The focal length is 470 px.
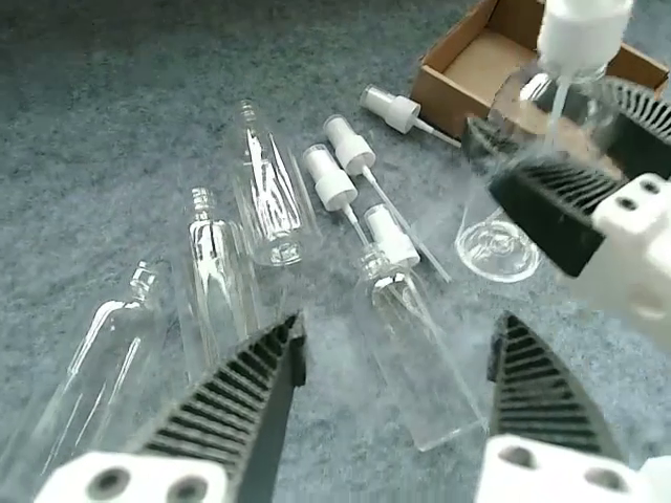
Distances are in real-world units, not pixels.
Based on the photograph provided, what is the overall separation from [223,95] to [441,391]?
250 mm

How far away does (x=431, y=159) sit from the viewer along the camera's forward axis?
34.1 centimetres

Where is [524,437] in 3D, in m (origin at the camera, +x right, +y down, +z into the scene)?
(0.034, 0.034, 0.085)

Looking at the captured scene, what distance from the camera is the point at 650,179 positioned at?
12.7 centimetres

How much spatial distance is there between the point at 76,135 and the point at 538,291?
0.313 m

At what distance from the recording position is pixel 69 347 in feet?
0.796

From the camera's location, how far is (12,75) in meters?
0.326

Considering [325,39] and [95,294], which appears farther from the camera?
[325,39]

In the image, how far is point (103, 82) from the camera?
0.335 meters

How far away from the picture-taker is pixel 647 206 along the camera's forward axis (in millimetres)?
121

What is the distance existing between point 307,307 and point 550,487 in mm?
206

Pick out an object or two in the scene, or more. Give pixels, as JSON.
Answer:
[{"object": "clear bottles", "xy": [267, 200]}]

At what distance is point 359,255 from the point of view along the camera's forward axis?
0.963ft

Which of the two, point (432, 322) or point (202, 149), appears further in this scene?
point (202, 149)

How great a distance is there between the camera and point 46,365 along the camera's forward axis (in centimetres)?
23.7

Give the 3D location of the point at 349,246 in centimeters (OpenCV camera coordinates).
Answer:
(0.9, -0.2, 29.6)

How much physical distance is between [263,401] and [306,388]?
156 millimetres

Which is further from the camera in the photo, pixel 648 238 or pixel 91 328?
pixel 91 328
